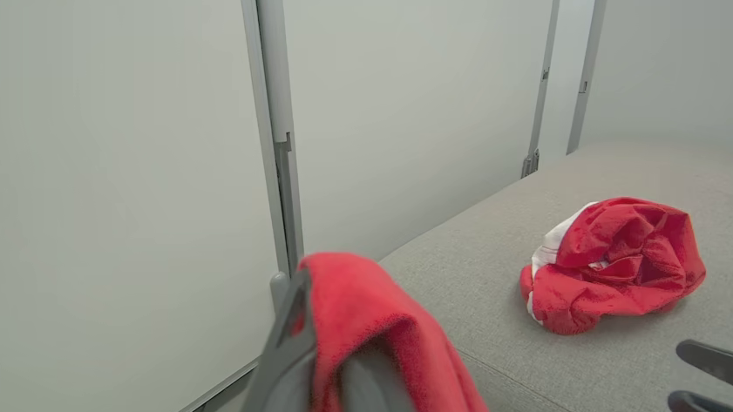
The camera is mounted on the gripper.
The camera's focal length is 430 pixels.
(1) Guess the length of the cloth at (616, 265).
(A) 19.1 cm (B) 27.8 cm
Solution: A
